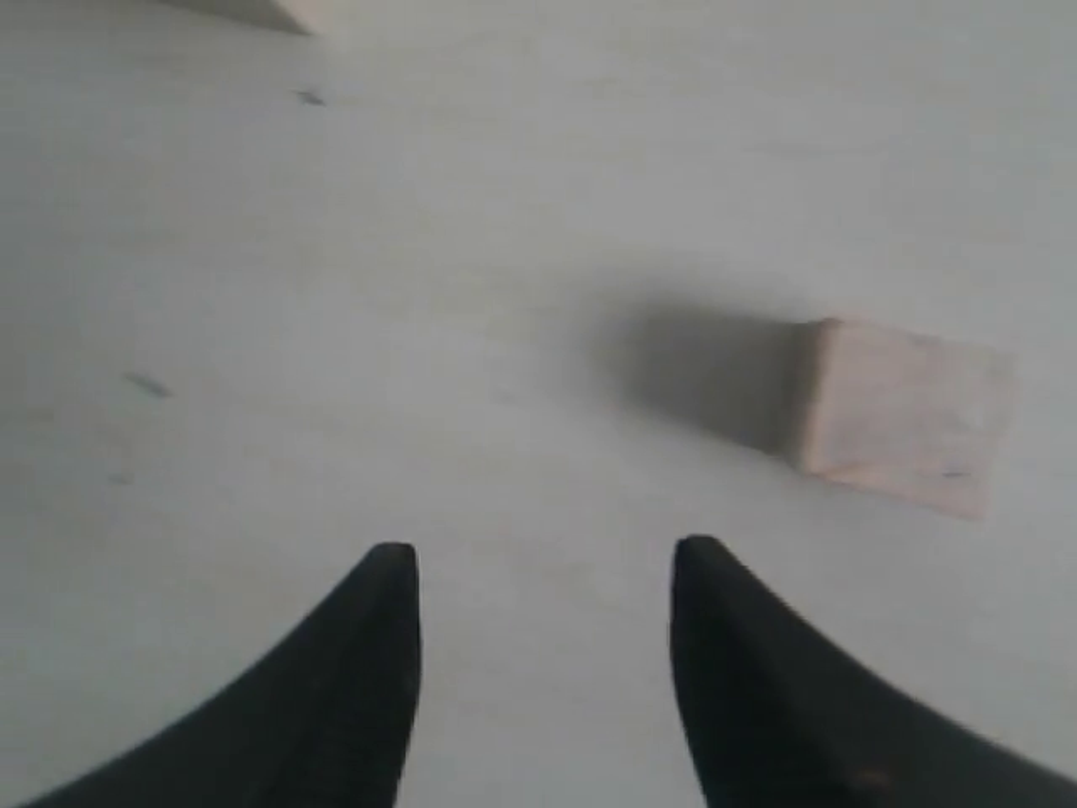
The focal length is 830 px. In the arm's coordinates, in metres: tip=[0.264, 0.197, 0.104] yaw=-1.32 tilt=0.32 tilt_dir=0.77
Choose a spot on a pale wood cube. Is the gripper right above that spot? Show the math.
Pale wood cube: pixel (906, 411)
Where the gripper would land: (602, 454)
Gap right in the picture ≈ 0.071 m
Gap up in the picture ≈ 0.021 m
Picture right, in the arm's axes = (cos(yaw), sin(yaw)) = (cos(-1.32), sin(-1.32)) = (0.248, -0.969)
Picture up, in the arm's axes = (-sin(yaw), cos(yaw)) = (0.969, 0.248)
Move = gap right · picture right + gap up · picture up = 0.071 · (0.248, -0.969) + 0.021 · (0.969, 0.248) = (0.038, -0.064) m
Target = tip + move = (0.264, 0.197) + (0.038, -0.064) = (0.302, 0.133) m
Distance to move = √(0.038² + (-0.064)²) = 0.074 m
Lined up (within 0.02 m)? 0.074 ≥ 0.02, so no
